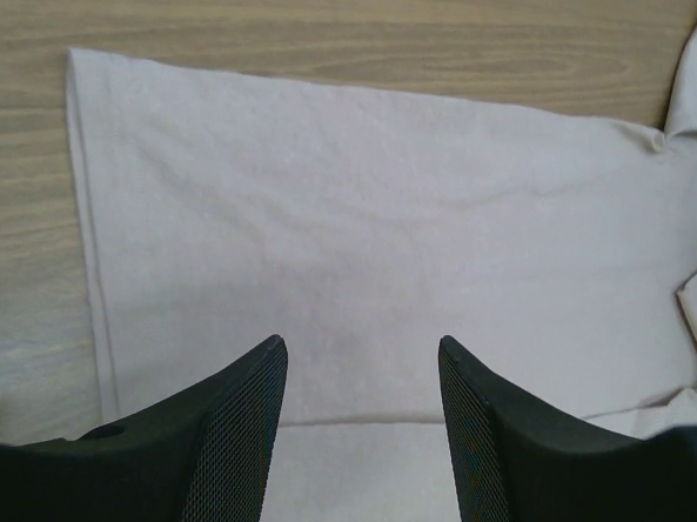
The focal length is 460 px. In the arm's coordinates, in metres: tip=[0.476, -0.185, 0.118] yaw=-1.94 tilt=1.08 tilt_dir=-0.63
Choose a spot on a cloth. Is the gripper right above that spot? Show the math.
Cloth: pixel (361, 223)
Where the gripper would land: (287, 350)
Offset right in the picture ≈ 0.039 m
Offset up in the picture ≈ 0.071 m
Picture right, in the arm's axes = (cos(yaw), sin(yaw)) = (cos(-1.94), sin(-1.94)) = (-0.361, -0.933)
Picture up, in the arm's axes = (-sin(yaw), cos(yaw)) = (0.933, -0.361)
Move = offset right × picture right + offset up × picture up = 0.039 × (-0.361, -0.933) + 0.071 × (0.933, -0.361) = (0.052, -0.062) m
New position = tip + move = (0.476, -0.185) + (0.052, -0.062) = (0.528, -0.247) m
Distance to move = √(0.052² + (-0.062)²) = 0.081 m
Lined up (within 0.02 m)? 0.081 ≥ 0.02, so no
